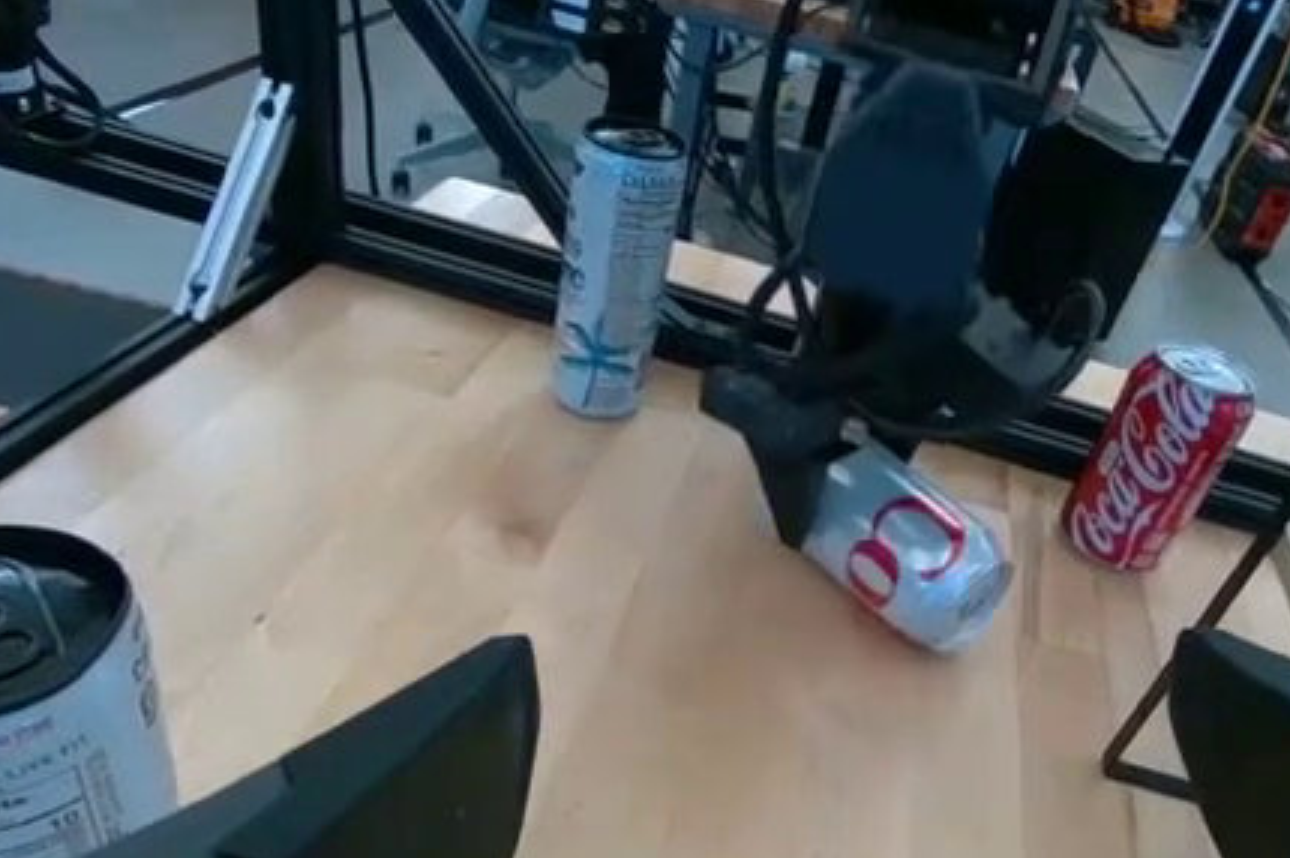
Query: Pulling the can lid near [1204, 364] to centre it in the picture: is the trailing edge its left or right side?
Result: right
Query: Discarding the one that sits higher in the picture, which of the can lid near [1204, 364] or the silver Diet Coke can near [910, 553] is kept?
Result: the silver Diet Coke can
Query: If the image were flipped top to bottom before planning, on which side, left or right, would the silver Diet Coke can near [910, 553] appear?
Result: right
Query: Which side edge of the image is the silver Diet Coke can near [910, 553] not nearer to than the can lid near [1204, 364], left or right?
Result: right
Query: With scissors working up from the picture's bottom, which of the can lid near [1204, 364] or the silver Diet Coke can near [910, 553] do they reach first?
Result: the silver Diet Coke can
